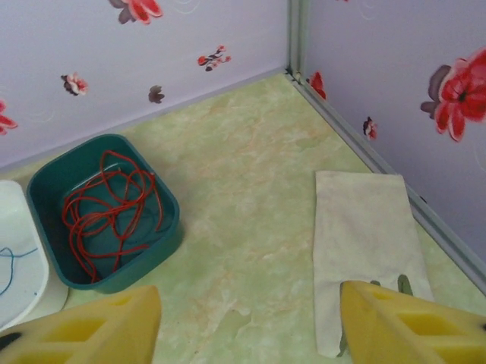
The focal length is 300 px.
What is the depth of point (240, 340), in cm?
34.5
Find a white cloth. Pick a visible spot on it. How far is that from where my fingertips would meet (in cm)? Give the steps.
Where the fingertips would meet: at (250, 298), depth ≈ 9.3 cm
White cloth: at (365, 236), depth ≈ 39.3 cm
Forward = object depth - fingertip depth = 39.3 - 9.3 = 30.0 cm
Right of the fingertips ≈ 15.9 cm
Down from the fingertips ≈ 3.6 cm
Total distance = sqrt(forward^2 + right^2 + down^2) = sqrt(30.0^2 + 15.9^2 + 3.6^2) = 34.1 cm
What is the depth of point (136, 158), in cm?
45.3
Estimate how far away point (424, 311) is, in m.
0.071
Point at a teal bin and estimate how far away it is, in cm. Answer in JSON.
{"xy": [68, 172], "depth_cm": 48.0}
